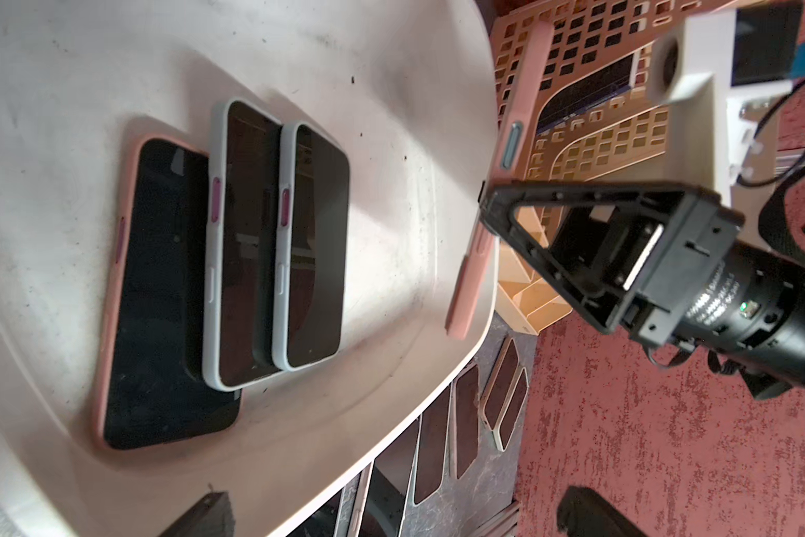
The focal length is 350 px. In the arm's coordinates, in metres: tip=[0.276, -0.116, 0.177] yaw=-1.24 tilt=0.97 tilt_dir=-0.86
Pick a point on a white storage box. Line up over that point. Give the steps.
White storage box: at (66, 108)
Where the gripper would land: (167, 382)
Error right in the picture ≈ -0.025 m
Error up in the picture ≈ 0.123 m
Picture right, in the arm's axes = (cos(yaw), sin(yaw)) = (cos(-1.24), sin(-1.24)) = (0.325, -0.946)
Picture up, in the arm's axes = (-sin(yaw), cos(yaw)) = (0.946, 0.325)
Move = error right × picture right + error up × picture up = -0.025 × (0.325, -0.946) + 0.123 × (0.946, 0.325) = (0.108, 0.064) m
Target = tip + move = (0.276, -0.116) + (0.108, 0.064) = (0.384, -0.052) m
Distance to move = √(0.108² + 0.064²) = 0.126 m
Lined up before the move (within 0.02 m)? 0.126 ≥ 0.02, so no
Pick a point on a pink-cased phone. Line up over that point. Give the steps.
Pink-cased phone: at (530, 81)
Where the gripper would land: (167, 382)
Error right in the picture ≈ 0.118 m
Error up in the picture ≈ 0.139 m
Picture right, in the arm's axes = (cos(yaw), sin(yaw)) = (cos(-1.24), sin(-1.24)) = (0.325, -0.946)
Picture up, in the arm's axes = (-sin(yaw), cos(yaw)) = (0.946, 0.325)
Move = error right × picture right + error up × picture up = 0.118 × (0.325, -0.946) + 0.139 × (0.946, 0.325) = (0.170, -0.066) m
Target = tip + move = (0.276, -0.116) + (0.170, -0.066) = (0.446, -0.182) m
Distance to move = √(0.170² + (-0.066)²) = 0.182 m
Lined up before the move (within 0.02 m)? 0.182 ≥ 0.02, so no
